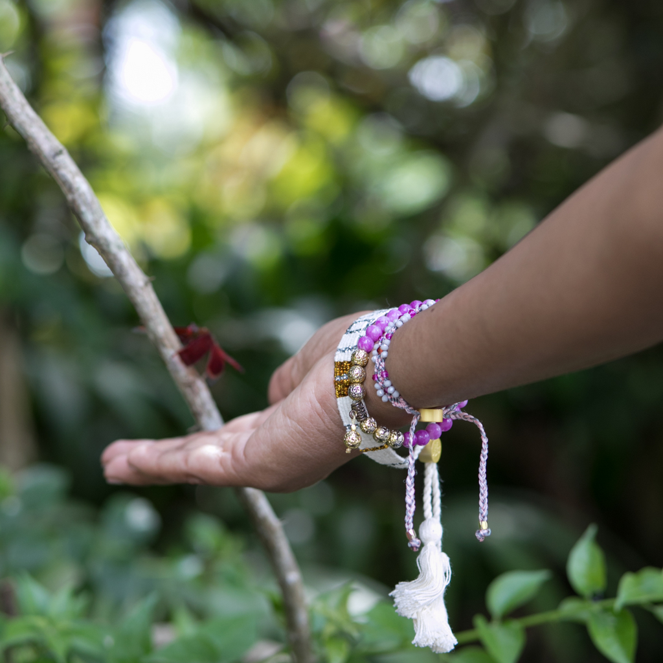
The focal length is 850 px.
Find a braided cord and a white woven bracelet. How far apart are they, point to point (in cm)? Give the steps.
Braided cord: at (482, 473), depth ~ 43.4 cm
White woven bracelet: at (348, 402), depth ~ 43.5 cm
Gap in the image plane ~ 7.8 cm
Depth gap = 43.5 - 43.4 = 0.1 cm
Total distance = sqrt(gap in the image plane**2 + depth gap**2) = sqrt(7.8**2 + 0.1**2) = 7.8 cm
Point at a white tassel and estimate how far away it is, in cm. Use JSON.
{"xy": [429, 578], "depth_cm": 41.4}
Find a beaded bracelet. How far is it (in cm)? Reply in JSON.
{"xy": [419, 448], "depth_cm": 44.3}
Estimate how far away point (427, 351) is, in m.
0.405
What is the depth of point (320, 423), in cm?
44.5
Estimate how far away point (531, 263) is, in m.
0.364
